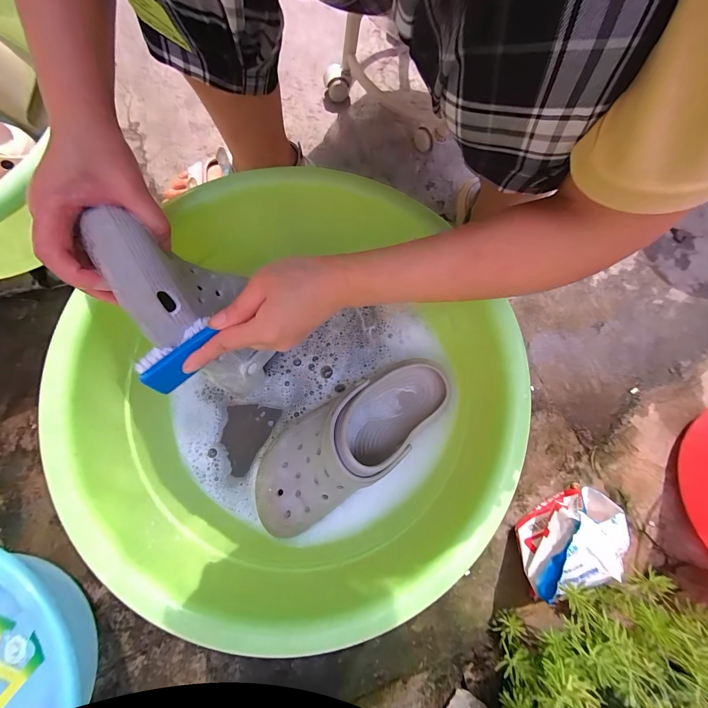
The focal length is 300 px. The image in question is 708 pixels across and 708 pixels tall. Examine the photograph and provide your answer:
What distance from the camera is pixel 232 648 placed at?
0.249 m

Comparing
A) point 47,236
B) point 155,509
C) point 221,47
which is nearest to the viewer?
point 47,236

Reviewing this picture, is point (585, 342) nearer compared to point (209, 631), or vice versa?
point (209, 631)

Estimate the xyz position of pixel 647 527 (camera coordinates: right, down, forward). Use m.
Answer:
(0.436, 0.257, 0.447)

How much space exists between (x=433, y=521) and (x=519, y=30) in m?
0.355

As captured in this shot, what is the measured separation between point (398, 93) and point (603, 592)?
824mm

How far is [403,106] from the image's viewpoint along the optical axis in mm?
546

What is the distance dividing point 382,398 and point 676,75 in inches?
13.20

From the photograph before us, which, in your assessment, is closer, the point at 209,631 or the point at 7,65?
the point at 209,631

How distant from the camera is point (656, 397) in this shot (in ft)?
1.601

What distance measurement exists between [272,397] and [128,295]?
0.710ft

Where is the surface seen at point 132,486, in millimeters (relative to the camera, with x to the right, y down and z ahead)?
(-228, 137, 311)

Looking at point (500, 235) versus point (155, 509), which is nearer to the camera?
point (500, 235)

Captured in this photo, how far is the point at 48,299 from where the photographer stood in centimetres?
49.3

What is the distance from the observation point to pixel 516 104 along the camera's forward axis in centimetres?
14.6

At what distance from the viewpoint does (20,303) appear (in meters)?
0.484

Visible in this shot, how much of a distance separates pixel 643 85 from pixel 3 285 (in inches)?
29.07

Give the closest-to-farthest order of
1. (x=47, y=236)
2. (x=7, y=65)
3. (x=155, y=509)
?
(x=47, y=236) → (x=155, y=509) → (x=7, y=65)

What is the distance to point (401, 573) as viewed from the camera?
0.281 meters

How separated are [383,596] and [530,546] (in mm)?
245

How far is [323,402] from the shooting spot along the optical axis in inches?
15.87

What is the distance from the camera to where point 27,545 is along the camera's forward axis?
425mm

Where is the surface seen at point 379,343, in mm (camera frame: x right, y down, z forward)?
(36, -14, 419)
